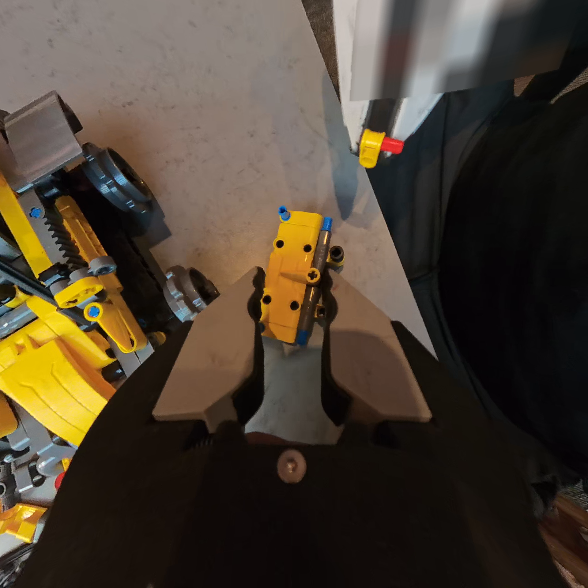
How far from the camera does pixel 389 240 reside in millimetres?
157

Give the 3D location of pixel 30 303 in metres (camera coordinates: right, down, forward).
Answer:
(-0.104, 0.004, 0.098)

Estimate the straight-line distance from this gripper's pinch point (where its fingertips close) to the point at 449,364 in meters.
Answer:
0.200

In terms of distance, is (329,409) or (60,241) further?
(60,241)

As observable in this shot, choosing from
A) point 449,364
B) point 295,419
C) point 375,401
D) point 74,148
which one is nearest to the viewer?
point 375,401

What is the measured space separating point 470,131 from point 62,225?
1.092 ft

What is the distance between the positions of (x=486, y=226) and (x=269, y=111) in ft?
0.625

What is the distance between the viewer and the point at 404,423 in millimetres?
61

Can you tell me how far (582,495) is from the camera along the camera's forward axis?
78.7cm

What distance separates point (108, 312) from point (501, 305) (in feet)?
0.829

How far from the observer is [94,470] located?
0.052 meters

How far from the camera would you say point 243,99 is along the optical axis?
0.545 ft

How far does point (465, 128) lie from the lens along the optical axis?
24.4 cm

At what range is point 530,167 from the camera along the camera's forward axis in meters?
0.180

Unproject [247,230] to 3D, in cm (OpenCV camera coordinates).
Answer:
(-3.0, -4.1, 15.8)

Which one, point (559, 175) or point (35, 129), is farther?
point (559, 175)

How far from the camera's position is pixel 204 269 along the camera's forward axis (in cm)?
15.5

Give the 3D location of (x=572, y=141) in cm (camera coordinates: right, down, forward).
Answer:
(18.2, -10.0, 16.1)

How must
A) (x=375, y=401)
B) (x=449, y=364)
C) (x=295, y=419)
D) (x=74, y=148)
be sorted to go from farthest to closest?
(x=449, y=364), (x=295, y=419), (x=74, y=148), (x=375, y=401)

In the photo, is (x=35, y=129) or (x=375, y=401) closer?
(x=375, y=401)

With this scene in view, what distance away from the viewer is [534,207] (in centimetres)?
17.0

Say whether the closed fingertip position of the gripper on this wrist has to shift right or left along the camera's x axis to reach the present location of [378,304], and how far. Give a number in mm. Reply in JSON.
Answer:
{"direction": "right", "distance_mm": 53}

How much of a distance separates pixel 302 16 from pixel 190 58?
0.274 ft

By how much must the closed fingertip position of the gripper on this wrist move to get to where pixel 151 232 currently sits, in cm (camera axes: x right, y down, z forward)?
(-9.0, -2.4, 0.5)

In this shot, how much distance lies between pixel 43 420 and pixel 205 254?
105 millimetres

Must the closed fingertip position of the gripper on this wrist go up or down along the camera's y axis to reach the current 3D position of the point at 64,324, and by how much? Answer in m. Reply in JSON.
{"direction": "down", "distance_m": 0.027}

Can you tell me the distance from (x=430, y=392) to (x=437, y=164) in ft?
0.861
